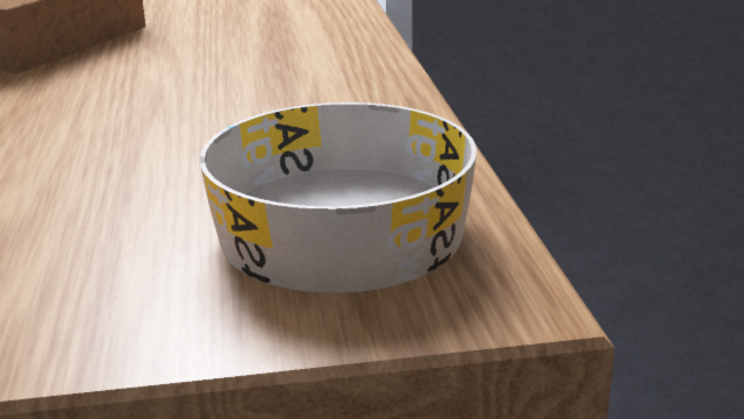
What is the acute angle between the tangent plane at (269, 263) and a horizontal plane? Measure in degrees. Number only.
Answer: 81
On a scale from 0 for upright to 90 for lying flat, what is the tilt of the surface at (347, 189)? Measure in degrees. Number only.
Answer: 90
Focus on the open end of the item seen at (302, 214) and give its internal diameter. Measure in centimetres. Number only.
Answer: 7
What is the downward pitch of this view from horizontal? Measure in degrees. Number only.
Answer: 26
